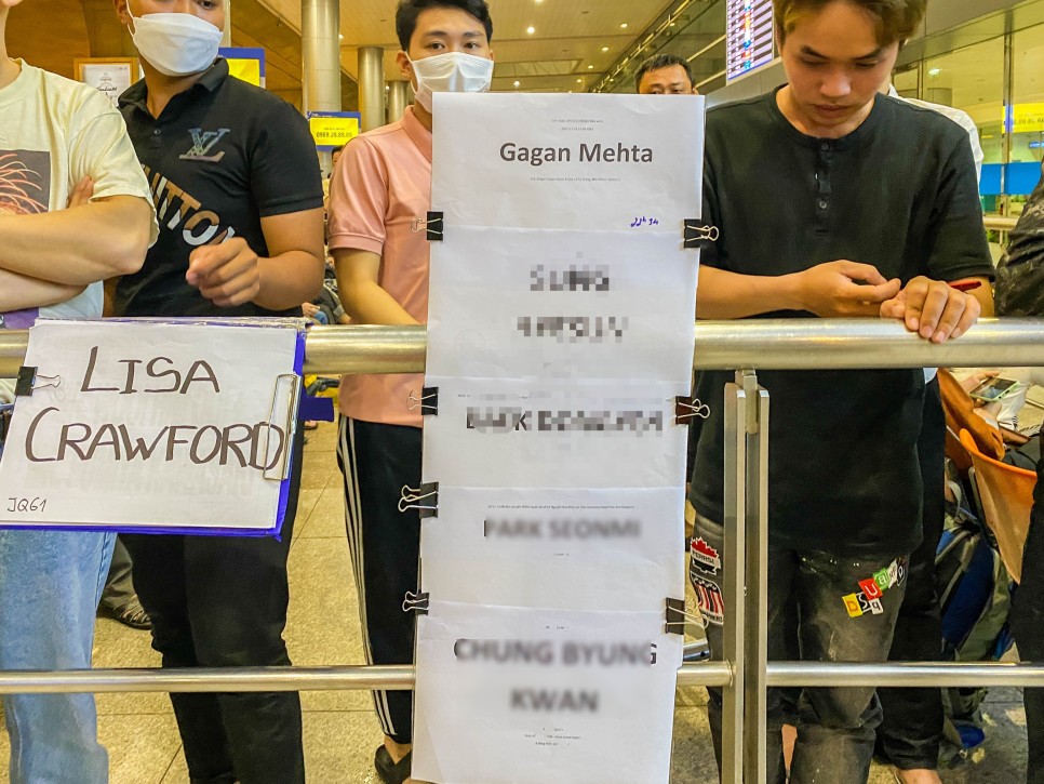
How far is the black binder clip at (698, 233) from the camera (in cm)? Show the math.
Opposite edges: (682, 233), (719, 233)
True span ≈ 3.8 cm
Apparent span = 719 - 682 = 37 px
Focal length ≈ 800 px
Depth = focal length × true span / apparent span = 800 × 3.8 / 37 = 82.2 cm
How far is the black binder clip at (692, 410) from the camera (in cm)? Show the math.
Opposite edges: (674, 410), (709, 410)
True span ≈ 3.8 cm
Apparent span = 709 - 674 = 35 px
Depth = focal length × true span / apparent span = 800 × 3.8 / 35 = 86.9 cm
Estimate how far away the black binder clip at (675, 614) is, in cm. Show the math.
Opposite edges: (676, 598), (673, 634)
True span ≈ 4.0 cm
Apparent span = √((676 - 673)² + (634 - 598)²) = 36 px
Depth = focal length × true span / apparent span = 800 × 4.0 / 36 = 88.9 cm
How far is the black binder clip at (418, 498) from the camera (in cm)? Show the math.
Opposite edges: (398, 500), (438, 500)
True span ≈ 4.5 cm
Apparent span = 438 - 398 = 40 px
Depth = focal length × true span / apparent span = 800 × 4.5 / 40 = 90.0 cm
